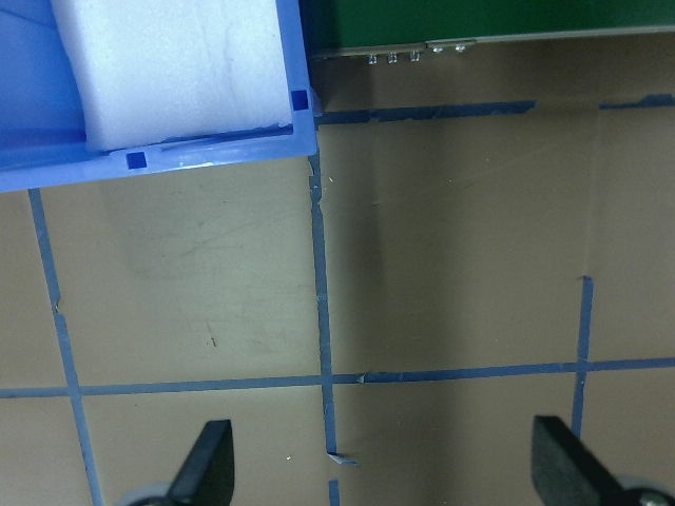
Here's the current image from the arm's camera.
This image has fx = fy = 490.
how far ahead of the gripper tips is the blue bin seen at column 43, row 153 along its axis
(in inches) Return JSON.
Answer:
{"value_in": 7.1}
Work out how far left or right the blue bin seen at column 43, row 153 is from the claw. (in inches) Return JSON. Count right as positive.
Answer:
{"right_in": -8.4}
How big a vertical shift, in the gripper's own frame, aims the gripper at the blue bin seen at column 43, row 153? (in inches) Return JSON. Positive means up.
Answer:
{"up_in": 4.2}
